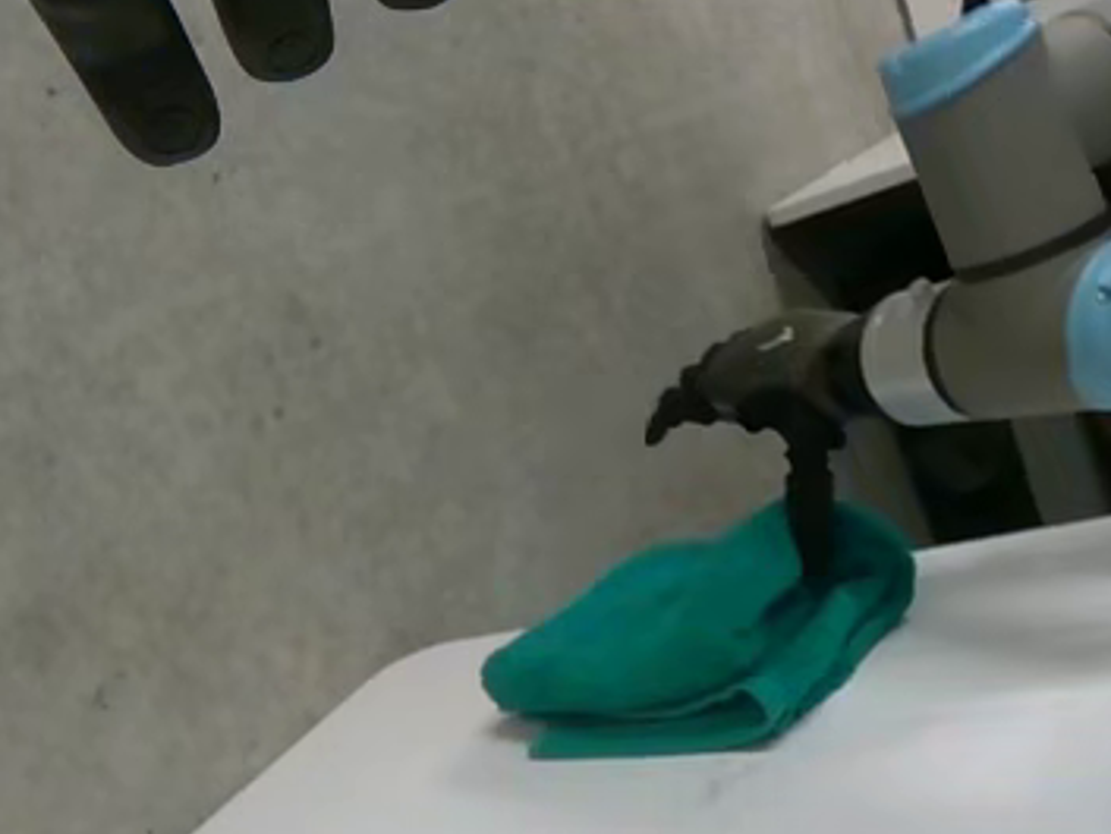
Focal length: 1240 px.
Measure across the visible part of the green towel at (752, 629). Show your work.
True size ≈ 22.8 cm
Endpoints: (519, 713), (913, 572)
Size in pixels = √((913 − 519)² + (713 − 572)²) = 418 px
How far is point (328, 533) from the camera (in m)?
0.937
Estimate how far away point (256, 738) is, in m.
0.837
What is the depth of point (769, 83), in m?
1.910
